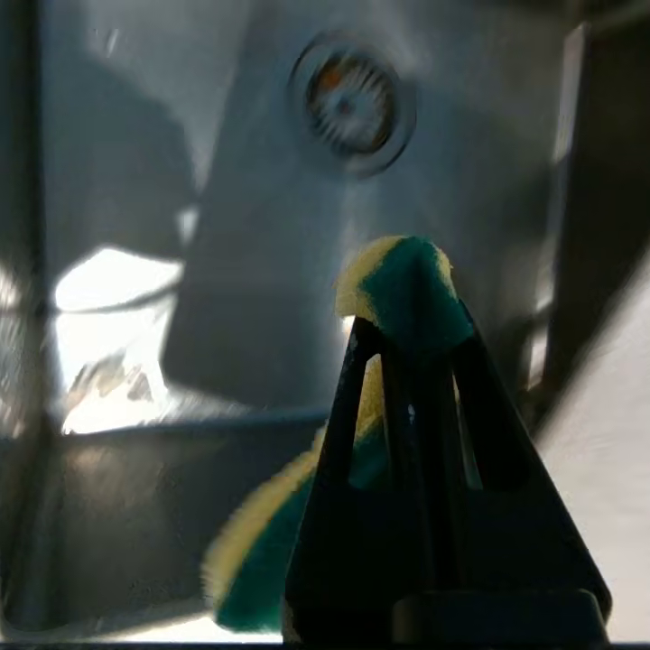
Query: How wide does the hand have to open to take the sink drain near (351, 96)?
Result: 0.113 m.
